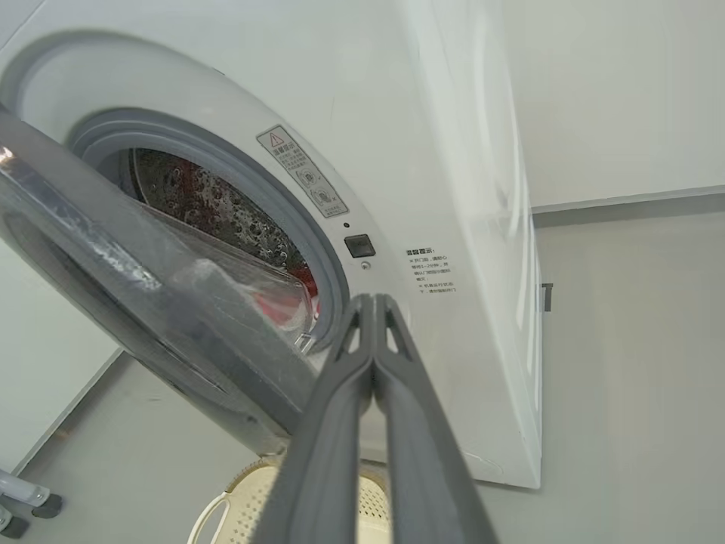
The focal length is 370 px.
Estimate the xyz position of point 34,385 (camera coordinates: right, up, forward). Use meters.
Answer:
(-0.796, -0.274, 0.844)

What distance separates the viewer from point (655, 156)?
655 millimetres

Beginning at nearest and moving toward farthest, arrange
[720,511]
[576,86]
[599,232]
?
[720,511] < [576,86] < [599,232]

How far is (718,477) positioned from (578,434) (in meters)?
0.154

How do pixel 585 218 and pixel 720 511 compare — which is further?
pixel 585 218

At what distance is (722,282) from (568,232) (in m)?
0.314

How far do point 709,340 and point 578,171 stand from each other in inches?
14.40

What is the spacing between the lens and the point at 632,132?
0.650 metres

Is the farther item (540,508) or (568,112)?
(568,112)

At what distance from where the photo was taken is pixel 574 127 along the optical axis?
68.3 centimetres

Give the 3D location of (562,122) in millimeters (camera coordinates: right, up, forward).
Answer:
(363, 271, 687)

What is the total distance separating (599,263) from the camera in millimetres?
754

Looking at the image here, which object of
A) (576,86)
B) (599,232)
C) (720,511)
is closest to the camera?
(720,511)

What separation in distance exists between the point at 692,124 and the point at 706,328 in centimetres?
33.5

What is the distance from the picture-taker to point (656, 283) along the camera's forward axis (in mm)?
660

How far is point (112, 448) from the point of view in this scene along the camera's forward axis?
84.4cm

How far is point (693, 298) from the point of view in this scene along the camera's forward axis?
23.75 inches

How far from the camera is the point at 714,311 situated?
571 mm

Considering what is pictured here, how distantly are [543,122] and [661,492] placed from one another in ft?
2.010

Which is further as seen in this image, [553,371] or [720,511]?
[553,371]

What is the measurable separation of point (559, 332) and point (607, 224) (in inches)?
13.70

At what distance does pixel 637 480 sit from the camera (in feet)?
1.402

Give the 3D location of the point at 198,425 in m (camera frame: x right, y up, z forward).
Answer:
(-0.374, -0.350, 0.811)
